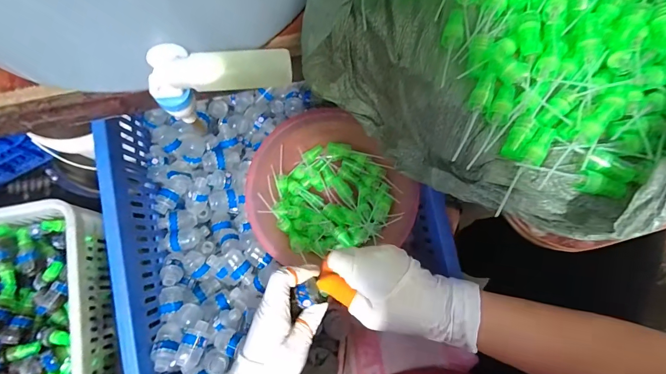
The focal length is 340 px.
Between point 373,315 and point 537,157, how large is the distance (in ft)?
0.65

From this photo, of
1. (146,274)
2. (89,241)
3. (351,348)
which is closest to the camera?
(351,348)

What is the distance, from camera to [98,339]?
0.55m

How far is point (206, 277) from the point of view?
1.682 ft

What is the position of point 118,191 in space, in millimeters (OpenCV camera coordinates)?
(-279, 6, 441)

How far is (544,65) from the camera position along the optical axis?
0.30 metres

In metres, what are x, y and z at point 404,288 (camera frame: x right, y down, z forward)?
(0.066, 0.095, 0.318)

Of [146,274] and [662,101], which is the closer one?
[662,101]

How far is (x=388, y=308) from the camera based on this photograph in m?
0.31

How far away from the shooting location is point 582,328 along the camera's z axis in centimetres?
34.8

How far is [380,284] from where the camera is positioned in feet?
1.02

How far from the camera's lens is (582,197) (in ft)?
0.95

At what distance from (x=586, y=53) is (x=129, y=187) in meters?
0.55

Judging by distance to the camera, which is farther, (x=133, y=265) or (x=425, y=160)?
(x=133, y=265)

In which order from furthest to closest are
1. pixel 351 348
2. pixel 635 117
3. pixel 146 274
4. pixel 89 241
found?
1. pixel 89 241
2. pixel 146 274
3. pixel 351 348
4. pixel 635 117

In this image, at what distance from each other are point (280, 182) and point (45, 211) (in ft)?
1.26

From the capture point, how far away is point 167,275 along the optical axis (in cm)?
49.3

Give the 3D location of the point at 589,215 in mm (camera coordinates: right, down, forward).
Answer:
(216, 24, 289)

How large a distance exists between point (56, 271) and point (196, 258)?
0.24 meters

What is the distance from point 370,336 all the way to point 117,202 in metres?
0.36

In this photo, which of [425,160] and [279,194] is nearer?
[425,160]

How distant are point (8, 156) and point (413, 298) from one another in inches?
33.02

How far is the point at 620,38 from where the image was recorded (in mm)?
295
